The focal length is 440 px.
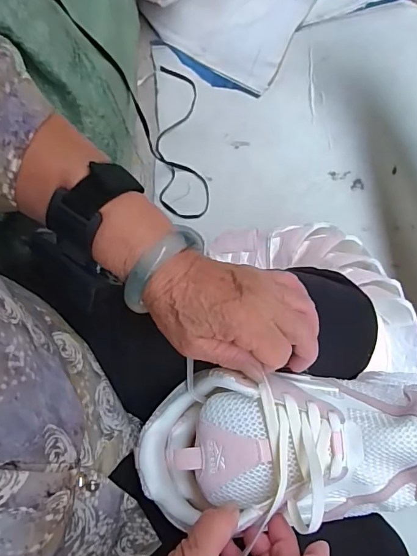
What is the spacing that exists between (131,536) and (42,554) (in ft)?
0.409

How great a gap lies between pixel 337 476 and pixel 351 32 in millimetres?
928

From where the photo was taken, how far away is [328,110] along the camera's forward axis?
93.7 centimetres

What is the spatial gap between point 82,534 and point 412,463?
235 mm

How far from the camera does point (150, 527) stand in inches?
12.80

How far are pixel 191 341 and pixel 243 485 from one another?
111 mm

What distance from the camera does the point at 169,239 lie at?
0.289m

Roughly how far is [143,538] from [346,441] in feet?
0.585

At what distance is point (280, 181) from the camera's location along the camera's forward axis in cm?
92.4

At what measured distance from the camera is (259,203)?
3.023ft

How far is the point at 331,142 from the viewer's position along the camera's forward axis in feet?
3.023

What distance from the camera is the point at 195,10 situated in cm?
108.5

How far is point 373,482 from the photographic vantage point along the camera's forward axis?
285mm

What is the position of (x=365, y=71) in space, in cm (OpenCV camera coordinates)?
(30.2, -37.4, 89.2)

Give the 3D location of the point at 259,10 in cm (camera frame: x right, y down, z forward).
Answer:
(12.1, -57.0, 107.9)

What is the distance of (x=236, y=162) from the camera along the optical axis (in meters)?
0.945

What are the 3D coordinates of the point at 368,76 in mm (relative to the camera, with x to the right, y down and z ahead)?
(306, -363, 885)
